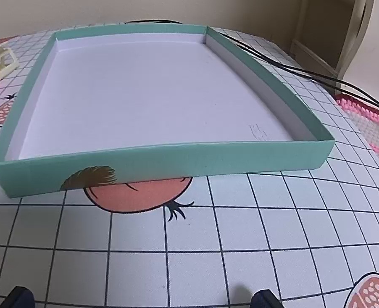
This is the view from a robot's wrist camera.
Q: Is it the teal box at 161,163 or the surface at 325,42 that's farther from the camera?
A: It would be the surface at 325,42.
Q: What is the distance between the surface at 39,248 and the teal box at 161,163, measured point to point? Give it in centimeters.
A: Roughly 8.2 cm in a straight line.
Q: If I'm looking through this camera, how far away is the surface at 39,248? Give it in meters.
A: It's 0.110 m away.
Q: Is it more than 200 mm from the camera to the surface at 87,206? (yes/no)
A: No
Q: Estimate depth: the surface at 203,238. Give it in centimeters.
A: Its depth is about 13.2 cm.
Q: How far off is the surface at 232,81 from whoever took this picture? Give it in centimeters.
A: About 28.8 cm from the camera.
